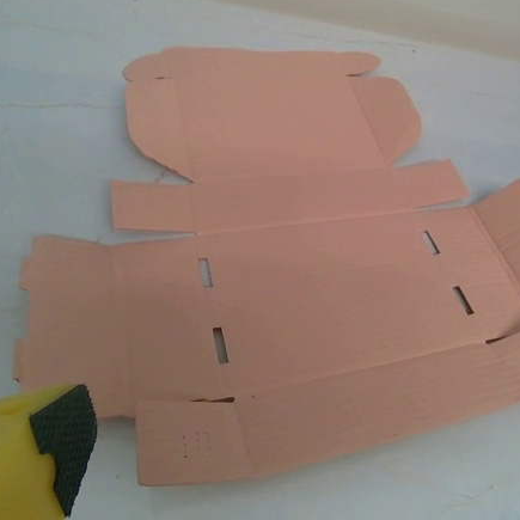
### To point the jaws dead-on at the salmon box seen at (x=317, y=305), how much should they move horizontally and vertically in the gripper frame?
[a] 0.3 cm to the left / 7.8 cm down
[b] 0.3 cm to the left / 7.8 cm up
a

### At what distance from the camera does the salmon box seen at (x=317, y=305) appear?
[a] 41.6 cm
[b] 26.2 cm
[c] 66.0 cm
b

